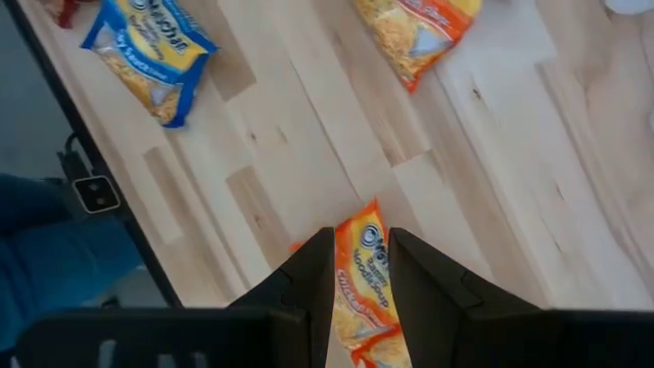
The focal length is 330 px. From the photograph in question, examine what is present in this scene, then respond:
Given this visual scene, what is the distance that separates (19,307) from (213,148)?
519 mm

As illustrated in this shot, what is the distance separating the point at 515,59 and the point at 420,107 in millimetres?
92

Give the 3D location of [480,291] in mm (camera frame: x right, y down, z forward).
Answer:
(29, 21, 65)

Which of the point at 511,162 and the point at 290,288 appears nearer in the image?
the point at 290,288

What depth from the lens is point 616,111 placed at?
289 mm

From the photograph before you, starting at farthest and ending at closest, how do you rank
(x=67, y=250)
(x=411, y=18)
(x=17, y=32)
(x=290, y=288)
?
(x=67, y=250)
(x=17, y=32)
(x=411, y=18)
(x=290, y=288)

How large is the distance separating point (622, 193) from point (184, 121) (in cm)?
45.0

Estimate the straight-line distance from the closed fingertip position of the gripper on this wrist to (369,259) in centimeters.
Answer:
21.3

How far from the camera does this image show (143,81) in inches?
13.41

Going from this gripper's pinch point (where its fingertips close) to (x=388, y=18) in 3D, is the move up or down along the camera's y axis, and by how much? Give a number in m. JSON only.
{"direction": "up", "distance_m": 0.164}

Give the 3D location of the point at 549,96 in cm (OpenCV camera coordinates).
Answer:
(19.7, -8.1, 29.8)

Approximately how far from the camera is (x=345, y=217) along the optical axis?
0.360m

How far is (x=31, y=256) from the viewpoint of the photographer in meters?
0.614

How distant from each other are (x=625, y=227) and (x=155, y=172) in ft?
1.635

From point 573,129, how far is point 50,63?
23.26 inches

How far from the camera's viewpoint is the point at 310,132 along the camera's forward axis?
0.354 m

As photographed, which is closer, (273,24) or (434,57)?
(434,57)

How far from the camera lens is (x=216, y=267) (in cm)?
40.7

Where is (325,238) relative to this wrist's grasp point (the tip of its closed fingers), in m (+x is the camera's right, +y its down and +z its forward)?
(-0.012, -0.003, -0.013)

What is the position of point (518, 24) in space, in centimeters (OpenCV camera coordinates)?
(16.8, -14.6, 29.5)

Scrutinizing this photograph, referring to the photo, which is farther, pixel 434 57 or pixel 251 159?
pixel 251 159

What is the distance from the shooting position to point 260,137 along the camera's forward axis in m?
0.368

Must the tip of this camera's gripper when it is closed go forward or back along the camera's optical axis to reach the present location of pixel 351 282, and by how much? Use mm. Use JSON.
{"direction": "forward", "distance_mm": 209}

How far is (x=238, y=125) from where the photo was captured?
37.1 centimetres

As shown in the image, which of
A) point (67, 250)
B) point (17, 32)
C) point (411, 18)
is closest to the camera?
point (411, 18)

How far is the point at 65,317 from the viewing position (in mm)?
36

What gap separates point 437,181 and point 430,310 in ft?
0.906
